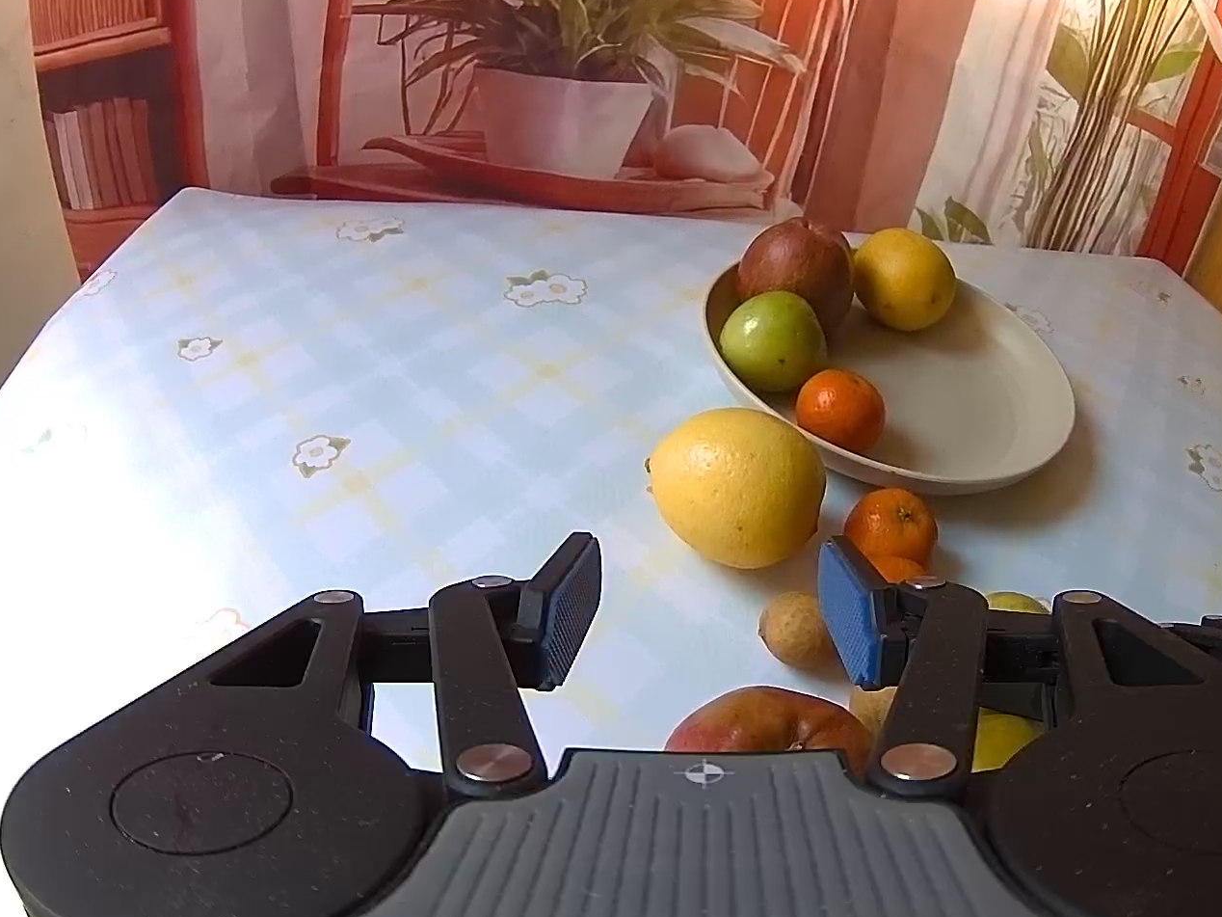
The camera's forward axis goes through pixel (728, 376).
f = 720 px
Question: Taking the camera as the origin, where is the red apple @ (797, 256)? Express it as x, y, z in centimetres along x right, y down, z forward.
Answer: 4.5, -5.9, 34.5

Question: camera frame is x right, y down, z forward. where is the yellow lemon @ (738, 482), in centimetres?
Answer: 1.1, 3.4, 23.0

